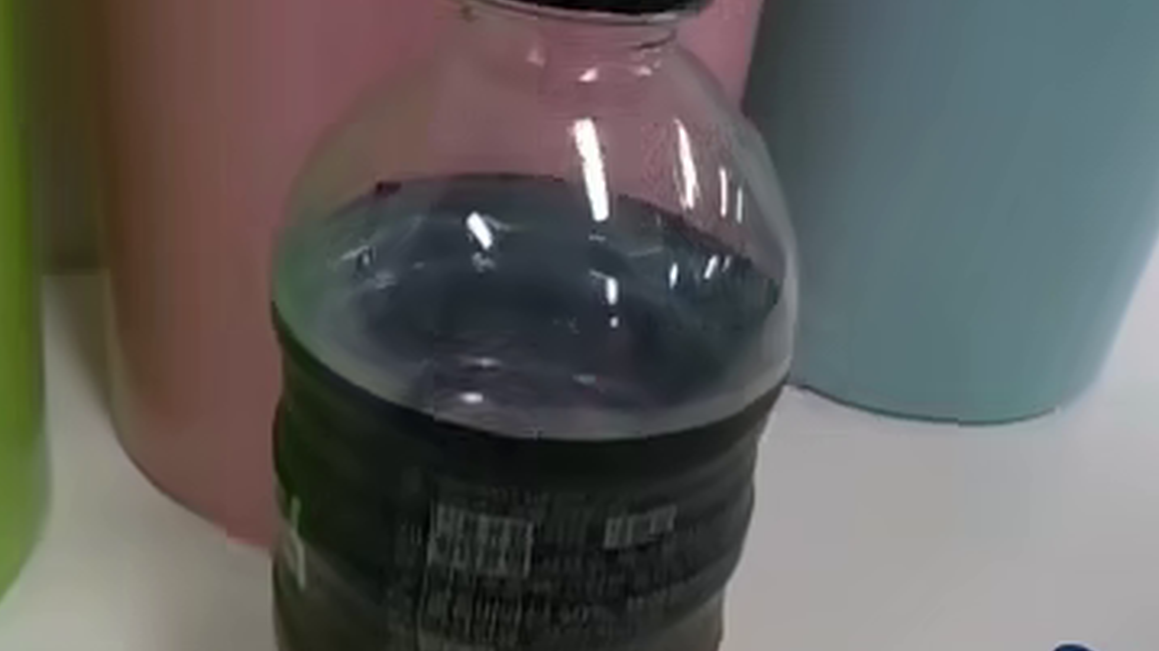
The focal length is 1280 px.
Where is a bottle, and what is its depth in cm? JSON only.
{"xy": [539, 341], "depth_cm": 14.4}
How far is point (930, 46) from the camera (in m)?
0.327
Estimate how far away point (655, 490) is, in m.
0.151
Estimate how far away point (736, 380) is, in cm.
15.2
